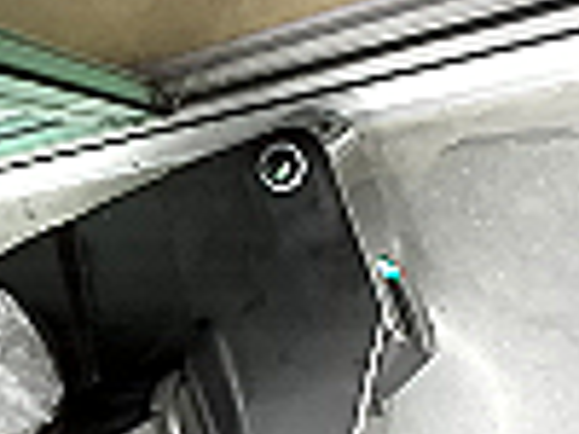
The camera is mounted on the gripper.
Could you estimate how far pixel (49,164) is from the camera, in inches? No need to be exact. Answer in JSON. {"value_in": 38}
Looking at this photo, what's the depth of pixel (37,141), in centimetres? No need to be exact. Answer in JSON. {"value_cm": 97}
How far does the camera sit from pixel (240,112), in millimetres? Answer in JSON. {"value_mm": 889}
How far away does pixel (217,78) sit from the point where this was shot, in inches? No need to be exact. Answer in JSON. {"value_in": 36}
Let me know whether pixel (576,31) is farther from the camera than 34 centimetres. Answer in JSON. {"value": true}
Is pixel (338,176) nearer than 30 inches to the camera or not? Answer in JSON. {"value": true}
